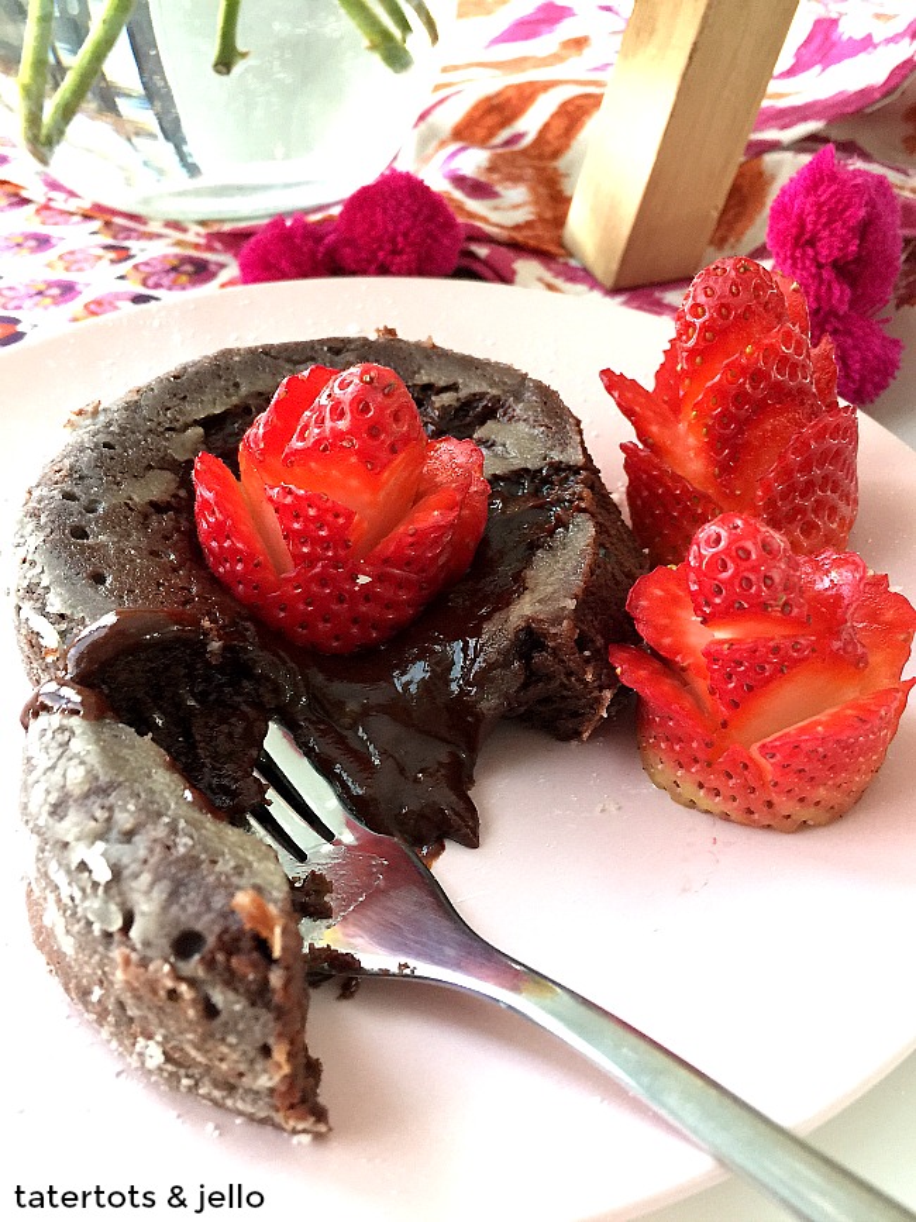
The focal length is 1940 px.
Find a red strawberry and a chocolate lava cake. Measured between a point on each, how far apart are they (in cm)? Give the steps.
Red strawberry: at (739, 419), depth: about 27.7 cm
Chocolate lava cake: at (219, 689), depth: about 25.8 cm
Gap in the image plane: about 8.1 cm
Depth gap = 27.7 - 25.8 = 1.9 cm
Distance = sqrt(gap in the image plane^2 + depth gap^2) = sqrt(8.1^2 + 1.9^2) = 8.3 cm
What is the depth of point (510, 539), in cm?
27.8
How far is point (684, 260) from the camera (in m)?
0.374
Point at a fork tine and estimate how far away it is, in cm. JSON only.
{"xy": [302, 784], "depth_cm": 25.4}
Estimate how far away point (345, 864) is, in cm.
24.4
